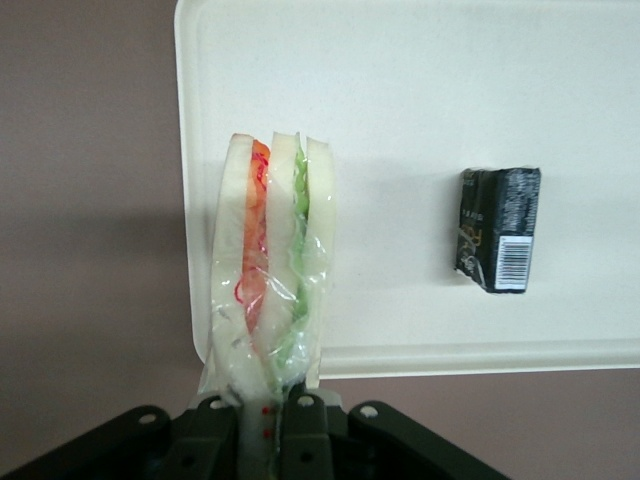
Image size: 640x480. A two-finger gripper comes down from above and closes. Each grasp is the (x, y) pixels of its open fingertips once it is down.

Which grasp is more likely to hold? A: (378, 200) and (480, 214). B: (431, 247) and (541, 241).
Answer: B

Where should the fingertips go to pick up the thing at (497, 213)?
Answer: [[466, 289], [517, 158]]

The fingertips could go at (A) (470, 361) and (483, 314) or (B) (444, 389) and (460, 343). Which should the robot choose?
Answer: B

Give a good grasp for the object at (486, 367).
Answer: [[451, 382], [453, 350]]

